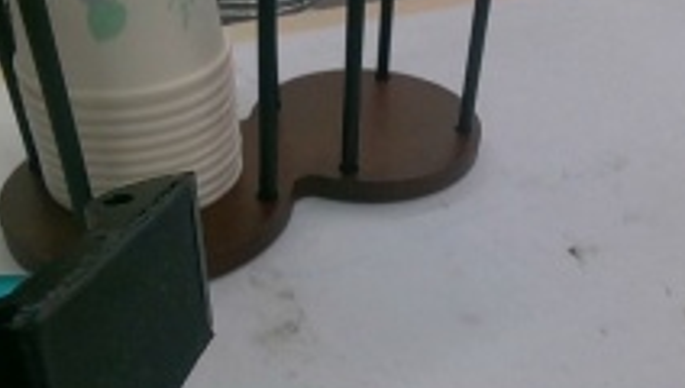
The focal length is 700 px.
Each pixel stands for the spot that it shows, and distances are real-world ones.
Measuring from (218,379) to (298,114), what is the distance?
0.490 feet

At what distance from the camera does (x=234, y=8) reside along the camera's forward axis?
3.723 feet

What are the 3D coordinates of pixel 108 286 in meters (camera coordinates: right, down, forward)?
(-0.024, 0.010, 0.078)

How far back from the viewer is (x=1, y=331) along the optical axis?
65mm

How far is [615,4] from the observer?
517 millimetres

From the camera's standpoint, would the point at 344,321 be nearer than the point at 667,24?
Yes

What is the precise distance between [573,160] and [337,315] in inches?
6.08

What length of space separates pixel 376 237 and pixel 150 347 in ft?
0.631

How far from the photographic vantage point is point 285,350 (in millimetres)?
227

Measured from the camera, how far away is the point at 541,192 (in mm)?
305

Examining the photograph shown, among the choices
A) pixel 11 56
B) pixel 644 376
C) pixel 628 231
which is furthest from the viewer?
pixel 628 231

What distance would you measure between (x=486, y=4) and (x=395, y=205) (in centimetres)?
9.1

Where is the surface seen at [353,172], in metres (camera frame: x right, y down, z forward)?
(0.006, -0.009, 0.293)

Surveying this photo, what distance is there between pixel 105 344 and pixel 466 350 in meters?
0.168

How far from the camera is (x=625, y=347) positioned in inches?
8.97

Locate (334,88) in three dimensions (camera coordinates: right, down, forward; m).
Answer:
(-0.003, -0.053, 0.357)

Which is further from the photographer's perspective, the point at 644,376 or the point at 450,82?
the point at 450,82

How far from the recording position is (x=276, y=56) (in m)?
0.249

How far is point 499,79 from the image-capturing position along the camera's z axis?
40.1 cm

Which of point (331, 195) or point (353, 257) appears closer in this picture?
point (353, 257)

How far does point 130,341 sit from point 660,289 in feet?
0.735

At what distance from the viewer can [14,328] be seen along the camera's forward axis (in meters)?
0.065

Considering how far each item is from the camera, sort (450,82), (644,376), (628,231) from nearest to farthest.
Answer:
1. (644,376)
2. (628,231)
3. (450,82)
